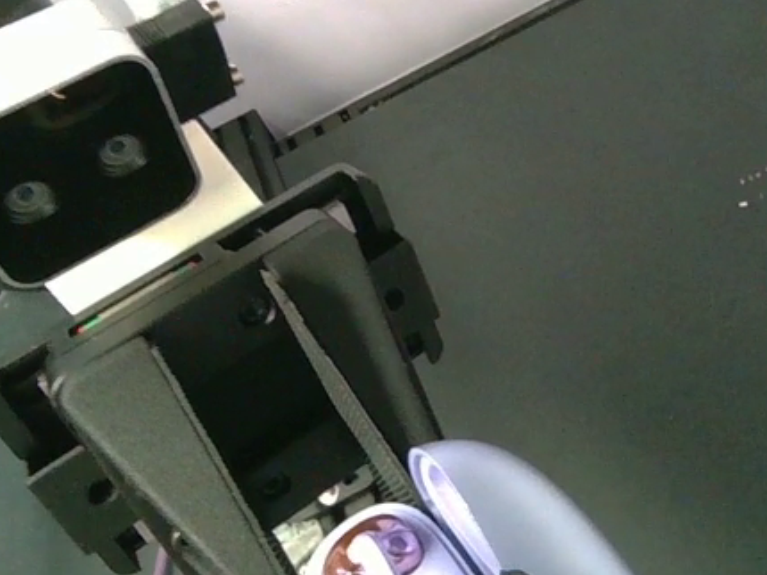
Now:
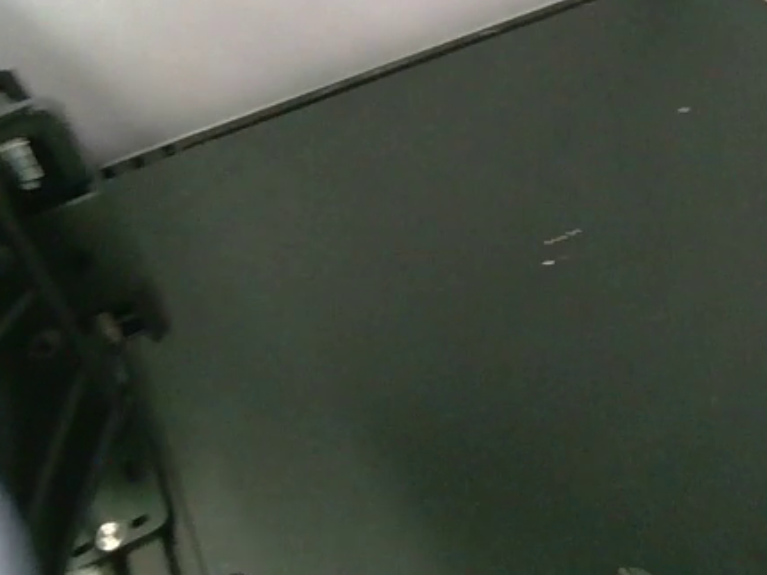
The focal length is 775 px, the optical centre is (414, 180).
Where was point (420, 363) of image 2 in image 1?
[612, 317]
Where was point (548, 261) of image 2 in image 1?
[745, 202]
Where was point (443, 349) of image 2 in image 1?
[635, 302]
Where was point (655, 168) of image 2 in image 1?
out of view
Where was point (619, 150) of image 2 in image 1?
out of view
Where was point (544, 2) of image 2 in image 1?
out of view
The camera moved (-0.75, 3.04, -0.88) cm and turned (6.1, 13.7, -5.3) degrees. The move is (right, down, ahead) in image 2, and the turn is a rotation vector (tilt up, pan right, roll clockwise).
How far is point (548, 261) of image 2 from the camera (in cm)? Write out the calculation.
Same point in image 1: (745, 202)
Lens distortion: small
Without the rotation = (745, 202) rotated by (-6.1, -13.7, 5.3) degrees = (538, 302)
Shift in y = 302 − 261 = 41 px
Pixels from centre = 302 − 180 = 122 px
Depth = (focal length × move down − pixels from centre × move ahead) / shift = (775 × 3.04 − 122 × (-0.88)) / 41 = (2356 − (-107.36)) / 41 = 2463.36 / 41 = 60.1 cm
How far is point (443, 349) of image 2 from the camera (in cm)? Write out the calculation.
Same point in image 1: (635, 302)
Lens distortion: small
Without the rotation = (635, 302) rotated by (-6.1, -13.7, 5.3) degrees = (431, 394)
Shift in y = 394 − 349 = 45 px
Pixels from centre = 394 − 180 = 214 px
Depth = (focal length × move down − pixels from centre × move ahead) / shift = (775 × 3.04 − 214 × (-0.88)) / 45 = (2356 − (-188.32)) / 45 = 2544.32 / 45 = 56.5 cm
